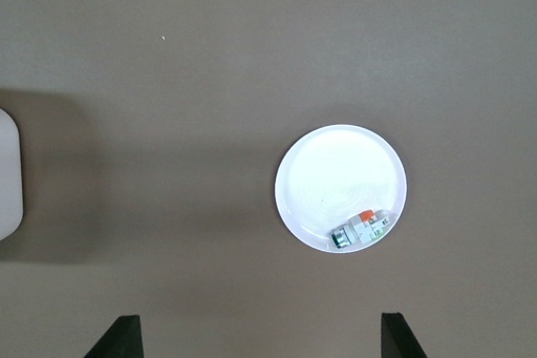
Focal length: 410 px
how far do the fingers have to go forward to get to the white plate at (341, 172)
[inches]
16.5 inches.
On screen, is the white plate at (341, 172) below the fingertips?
No.
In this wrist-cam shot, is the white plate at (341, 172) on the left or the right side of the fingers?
Right.
